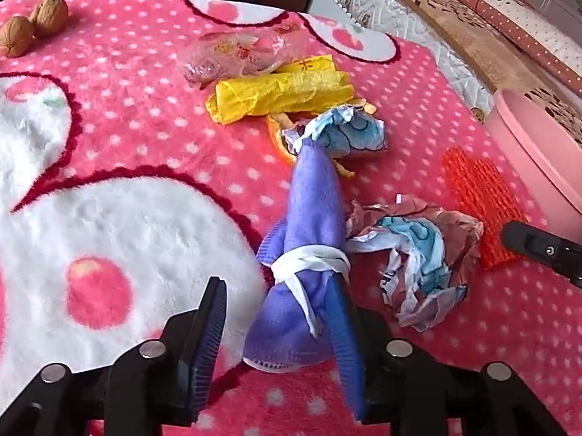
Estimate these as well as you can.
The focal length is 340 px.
The yellow wrapper seen at 235,98, when compared with the pink bin seen at 556,170 in the photo, sits on the left.
The way the yellow wrapper seen at 235,98 must go, vertically in the frame, to land at the pink bin seen at 556,170 is down.
